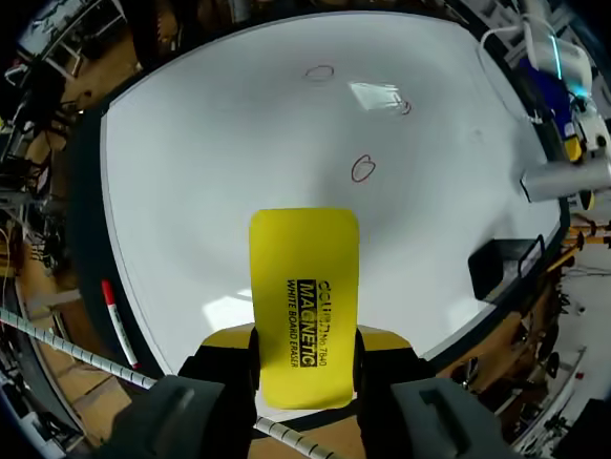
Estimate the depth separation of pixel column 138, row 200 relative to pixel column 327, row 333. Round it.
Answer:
About 15 centimetres.
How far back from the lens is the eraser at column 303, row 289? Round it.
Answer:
About 9 centimetres.
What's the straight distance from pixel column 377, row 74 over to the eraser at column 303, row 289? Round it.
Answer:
About 32 centimetres.
